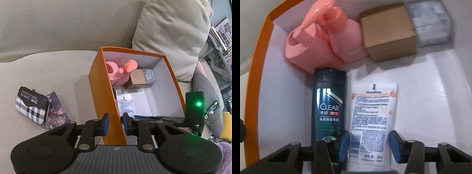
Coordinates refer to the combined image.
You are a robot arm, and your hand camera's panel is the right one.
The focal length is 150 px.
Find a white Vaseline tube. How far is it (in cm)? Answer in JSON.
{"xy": [372, 107], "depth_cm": 17.3}
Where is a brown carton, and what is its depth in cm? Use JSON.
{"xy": [388, 31], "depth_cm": 14.9}
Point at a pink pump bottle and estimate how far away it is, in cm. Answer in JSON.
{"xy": [324, 39], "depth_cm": 16.0}
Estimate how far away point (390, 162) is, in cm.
16.1
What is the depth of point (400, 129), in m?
0.17
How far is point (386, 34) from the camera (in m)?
0.15
